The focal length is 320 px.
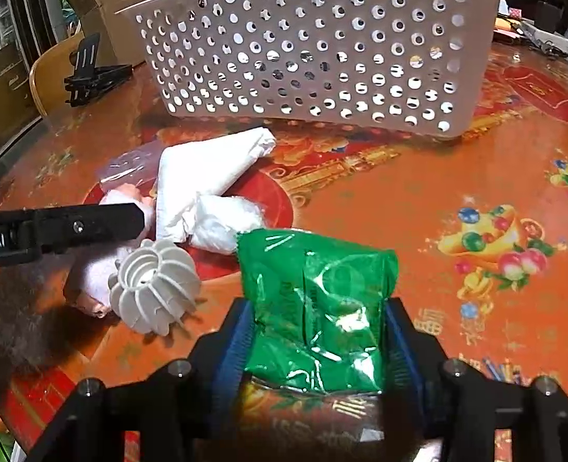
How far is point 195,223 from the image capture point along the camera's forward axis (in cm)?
15.9

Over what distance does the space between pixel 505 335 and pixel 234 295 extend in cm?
13.1

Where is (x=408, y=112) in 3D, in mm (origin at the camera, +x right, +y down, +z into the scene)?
(82, -80, 193)

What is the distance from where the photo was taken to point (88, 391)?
0.221ft

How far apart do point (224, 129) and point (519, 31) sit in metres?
0.585

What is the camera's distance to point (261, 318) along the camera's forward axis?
124 millimetres

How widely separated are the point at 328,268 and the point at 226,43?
6.71 inches

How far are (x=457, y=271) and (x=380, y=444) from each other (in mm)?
91

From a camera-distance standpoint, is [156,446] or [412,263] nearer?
[156,446]

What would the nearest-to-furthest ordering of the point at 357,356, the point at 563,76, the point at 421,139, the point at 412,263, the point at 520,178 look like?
the point at 357,356, the point at 412,263, the point at 520,178, the point at 421,139, the point at 563,76

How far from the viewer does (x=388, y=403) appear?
0.354 feet

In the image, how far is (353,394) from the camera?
112 mm

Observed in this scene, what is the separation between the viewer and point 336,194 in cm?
19.1

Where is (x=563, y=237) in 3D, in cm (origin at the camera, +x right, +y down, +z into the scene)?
(16.7, 0.5, 13.9)

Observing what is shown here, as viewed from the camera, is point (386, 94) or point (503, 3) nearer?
point (386, 94)

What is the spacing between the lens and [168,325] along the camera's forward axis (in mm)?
133

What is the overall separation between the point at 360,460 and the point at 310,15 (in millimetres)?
223

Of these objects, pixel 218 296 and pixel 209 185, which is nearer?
pixel 218 296

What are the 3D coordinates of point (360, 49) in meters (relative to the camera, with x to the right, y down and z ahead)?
(0.045, -0.110, 0.169)

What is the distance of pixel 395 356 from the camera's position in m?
0.095

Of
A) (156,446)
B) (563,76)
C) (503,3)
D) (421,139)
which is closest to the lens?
(156,446)

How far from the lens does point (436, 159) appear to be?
0.200 meters

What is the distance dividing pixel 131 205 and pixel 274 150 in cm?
11.6
